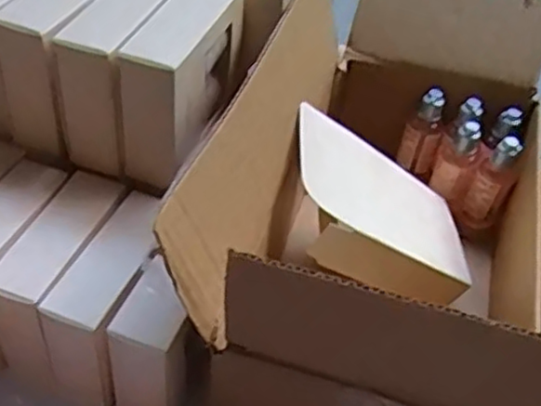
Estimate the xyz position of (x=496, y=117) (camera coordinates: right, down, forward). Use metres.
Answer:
(0.179, -0.067, 0.546)

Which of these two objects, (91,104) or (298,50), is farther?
(298,50)

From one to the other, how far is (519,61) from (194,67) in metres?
0.278

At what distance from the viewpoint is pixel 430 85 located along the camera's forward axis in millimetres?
554

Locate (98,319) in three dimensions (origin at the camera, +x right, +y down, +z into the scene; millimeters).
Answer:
(-92, 62, 354)

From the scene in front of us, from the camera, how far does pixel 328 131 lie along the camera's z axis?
0.473 meters

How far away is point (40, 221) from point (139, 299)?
0.083 meters

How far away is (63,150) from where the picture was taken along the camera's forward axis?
43.4 centimetres

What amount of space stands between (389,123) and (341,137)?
0.104 meters

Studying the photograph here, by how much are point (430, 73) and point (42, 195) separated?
0.318 meters

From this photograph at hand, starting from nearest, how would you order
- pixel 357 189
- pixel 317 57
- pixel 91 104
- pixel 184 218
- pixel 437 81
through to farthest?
pixel 184 218
pixel 91 104
pixel 357 189
pixel 317 57
pixel 437 81

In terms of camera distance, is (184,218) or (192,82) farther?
(192,82)

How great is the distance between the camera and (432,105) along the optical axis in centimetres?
55.6

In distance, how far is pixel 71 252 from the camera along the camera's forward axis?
1.253 feet

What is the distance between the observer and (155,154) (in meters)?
0.411

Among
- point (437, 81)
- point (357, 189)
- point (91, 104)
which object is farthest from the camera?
point (437, 81)

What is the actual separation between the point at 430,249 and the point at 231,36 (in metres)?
0.198

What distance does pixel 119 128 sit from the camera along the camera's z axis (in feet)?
1.349

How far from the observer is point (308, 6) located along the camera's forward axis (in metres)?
0.479

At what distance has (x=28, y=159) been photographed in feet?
1.428

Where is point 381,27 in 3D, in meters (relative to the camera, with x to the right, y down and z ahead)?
(0.089, -0.141, 0.557)

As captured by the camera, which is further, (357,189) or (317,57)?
(317,57)

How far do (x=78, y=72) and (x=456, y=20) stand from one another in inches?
12.18
